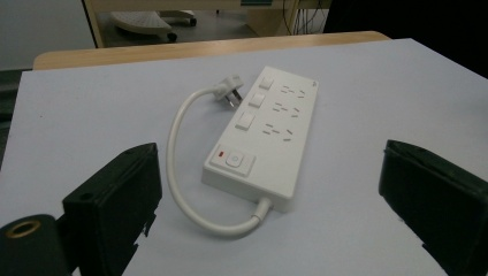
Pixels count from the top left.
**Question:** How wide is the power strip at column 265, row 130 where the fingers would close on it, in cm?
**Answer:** Roughly 8.5 centimeters.

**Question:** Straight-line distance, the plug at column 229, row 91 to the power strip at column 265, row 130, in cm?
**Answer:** Roughly 7.5 centimeters.

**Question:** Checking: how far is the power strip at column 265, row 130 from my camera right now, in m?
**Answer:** Roughly 0.272 meters.

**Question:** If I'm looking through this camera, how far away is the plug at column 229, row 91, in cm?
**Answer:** Roughly 31.1 centimeters.

